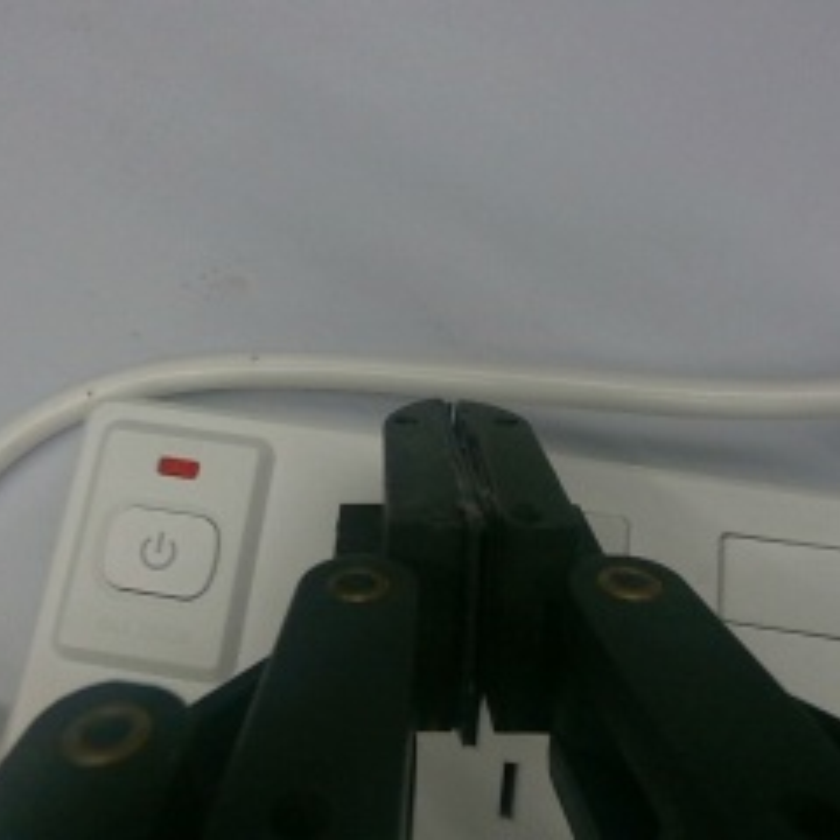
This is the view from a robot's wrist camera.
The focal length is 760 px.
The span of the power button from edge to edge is 2 cm.
